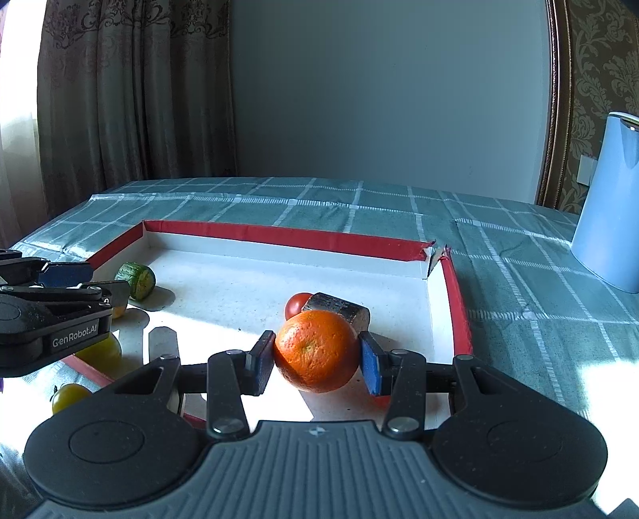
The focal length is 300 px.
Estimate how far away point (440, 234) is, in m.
0.35
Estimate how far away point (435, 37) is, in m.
0.71
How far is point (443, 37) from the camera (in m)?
0.70
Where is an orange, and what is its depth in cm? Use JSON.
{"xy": [316, 353], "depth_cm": 11.8}
